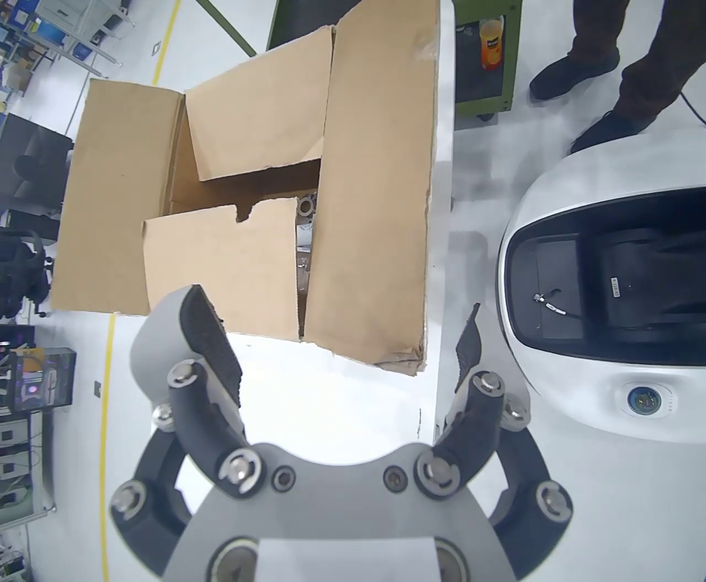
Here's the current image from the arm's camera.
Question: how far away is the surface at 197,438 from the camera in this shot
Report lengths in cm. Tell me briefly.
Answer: Somewhere near 6.5 cm.

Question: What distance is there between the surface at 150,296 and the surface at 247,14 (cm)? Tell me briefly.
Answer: Around 227.3 cm, point to point.

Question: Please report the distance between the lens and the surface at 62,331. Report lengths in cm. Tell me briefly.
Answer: 231.0 cm, roughly.

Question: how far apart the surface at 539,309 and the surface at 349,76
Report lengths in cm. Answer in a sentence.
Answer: I get 62.4 cm.

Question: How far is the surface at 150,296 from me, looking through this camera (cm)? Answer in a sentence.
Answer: The surface at 150,296 sits about 32.7 cm away.

